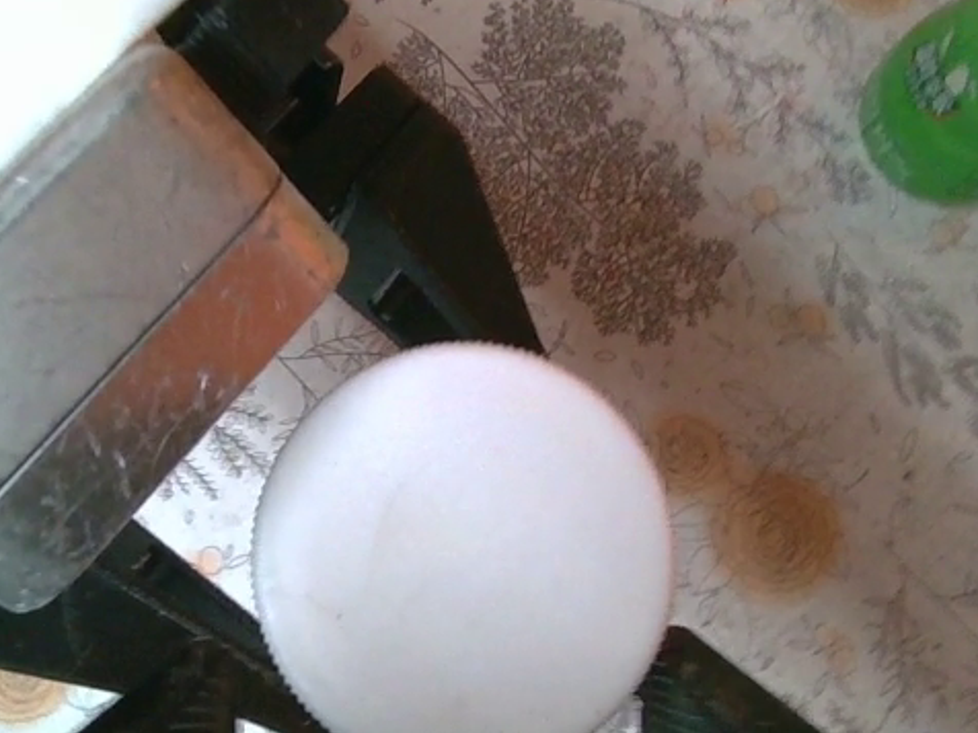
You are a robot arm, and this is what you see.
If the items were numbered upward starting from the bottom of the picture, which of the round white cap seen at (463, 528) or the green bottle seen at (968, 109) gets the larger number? The green bottle.
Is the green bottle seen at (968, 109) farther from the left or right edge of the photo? Left.
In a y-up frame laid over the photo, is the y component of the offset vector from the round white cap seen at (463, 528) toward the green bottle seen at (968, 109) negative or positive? Positive.
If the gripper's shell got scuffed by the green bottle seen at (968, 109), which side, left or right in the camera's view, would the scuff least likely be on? Left.
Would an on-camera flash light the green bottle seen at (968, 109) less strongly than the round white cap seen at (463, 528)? Yes.
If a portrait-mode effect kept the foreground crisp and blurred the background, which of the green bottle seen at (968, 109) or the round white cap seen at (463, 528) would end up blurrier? The green bottle.
